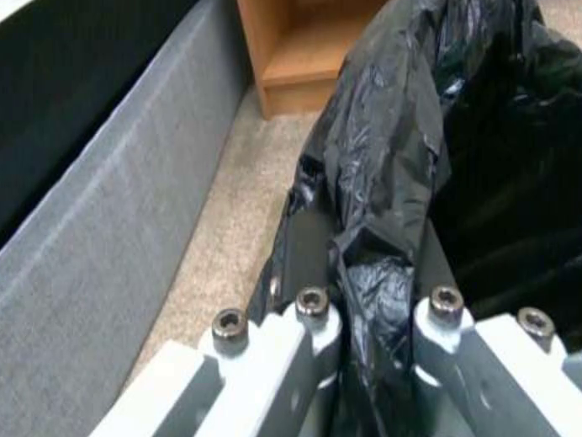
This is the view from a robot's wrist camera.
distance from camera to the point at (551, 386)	6 cm
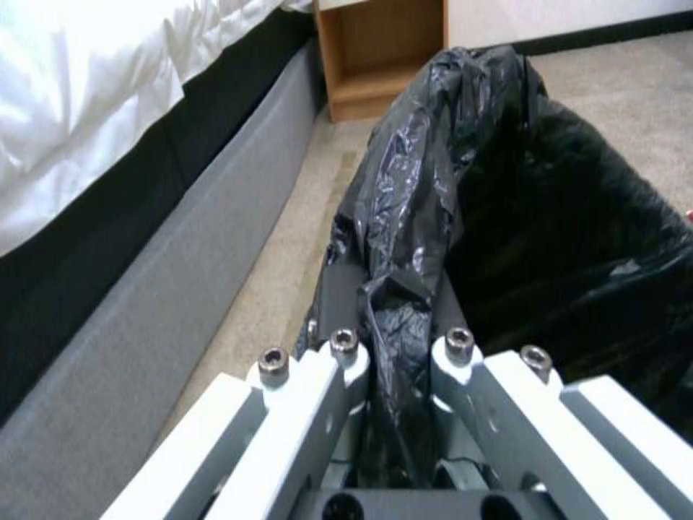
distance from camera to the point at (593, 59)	120 cm
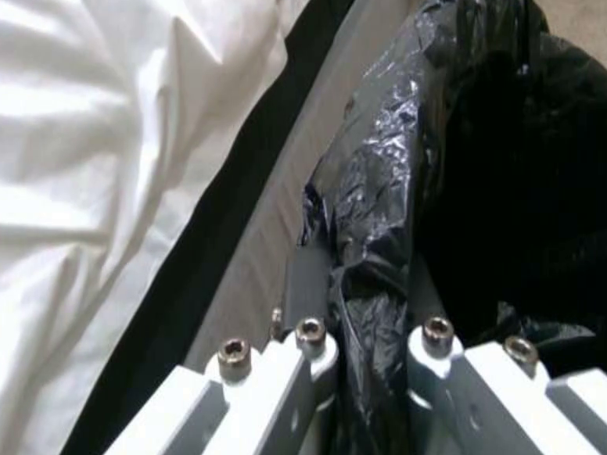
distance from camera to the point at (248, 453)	7 cm
